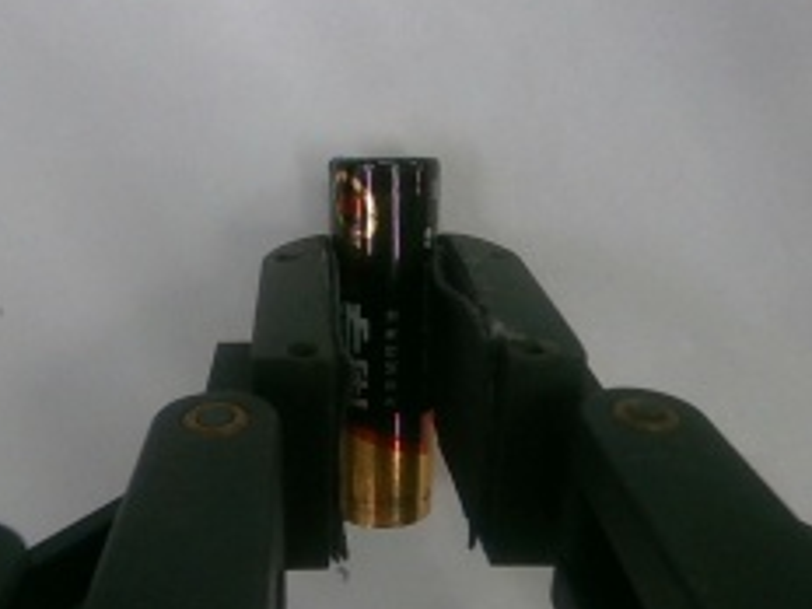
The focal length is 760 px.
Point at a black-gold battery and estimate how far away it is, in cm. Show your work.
Pixel: (383, 187)
Opposite edges: (383, 159), (383, 526)
Size in the image = 526 − 159 = 367 px
True size ≈ 4.3 cm
Distance from the camera = focal length × true size ÷ size in the image = 760 × 4.3 ÷ 367 = 8.9 cm
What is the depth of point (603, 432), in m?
0.068
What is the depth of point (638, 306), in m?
0.109
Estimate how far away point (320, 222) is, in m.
0.108
